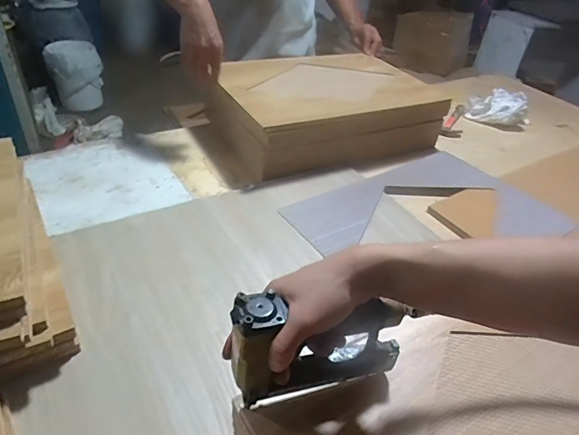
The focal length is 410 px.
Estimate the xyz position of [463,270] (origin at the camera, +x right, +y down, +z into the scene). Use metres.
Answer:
(0.144, 0.044, 0.343)

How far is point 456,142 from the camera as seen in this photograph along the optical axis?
1.380 metres

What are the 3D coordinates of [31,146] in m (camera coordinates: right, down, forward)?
(-1.221, -0.335, 1.964)

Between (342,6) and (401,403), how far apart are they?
1416mm

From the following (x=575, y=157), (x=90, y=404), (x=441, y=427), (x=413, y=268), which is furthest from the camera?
(x=575, y=157)

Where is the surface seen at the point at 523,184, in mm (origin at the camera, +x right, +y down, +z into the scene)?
(817, -116, 1446)

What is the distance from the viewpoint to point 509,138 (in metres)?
1.428

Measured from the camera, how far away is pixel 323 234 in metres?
0.856

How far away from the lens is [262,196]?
3.076ft

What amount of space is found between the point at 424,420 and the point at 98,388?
41.7 cm

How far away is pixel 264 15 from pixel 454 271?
1216mm

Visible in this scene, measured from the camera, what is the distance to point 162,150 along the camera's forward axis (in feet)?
3.485

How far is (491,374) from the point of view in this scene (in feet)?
1.715

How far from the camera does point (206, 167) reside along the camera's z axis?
1.026 metres

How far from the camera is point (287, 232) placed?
84.7 centimetres

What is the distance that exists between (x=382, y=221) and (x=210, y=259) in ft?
1.279

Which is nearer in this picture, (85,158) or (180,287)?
(180,287)

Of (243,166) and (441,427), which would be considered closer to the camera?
(441,427)

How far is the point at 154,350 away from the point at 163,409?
88 mm

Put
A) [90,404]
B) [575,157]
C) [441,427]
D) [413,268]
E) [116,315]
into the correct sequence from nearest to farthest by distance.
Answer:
[413,268] < [441,427] < [90,404] < [116,315] < [575,157]

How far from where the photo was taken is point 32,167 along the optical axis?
95.4 centimetres

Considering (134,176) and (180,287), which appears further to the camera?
(134,176)

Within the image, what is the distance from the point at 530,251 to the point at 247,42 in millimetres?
1306
